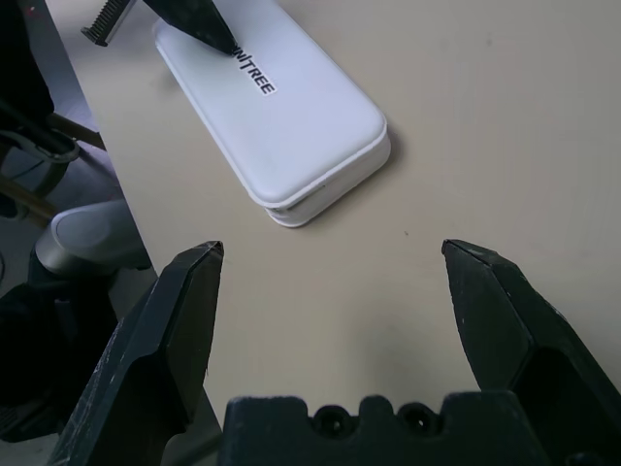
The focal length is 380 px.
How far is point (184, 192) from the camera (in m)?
0.263
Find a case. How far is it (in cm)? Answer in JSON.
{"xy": [302, 126], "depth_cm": 22.1}
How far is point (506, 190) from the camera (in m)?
0.200
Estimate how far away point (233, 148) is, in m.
0.229
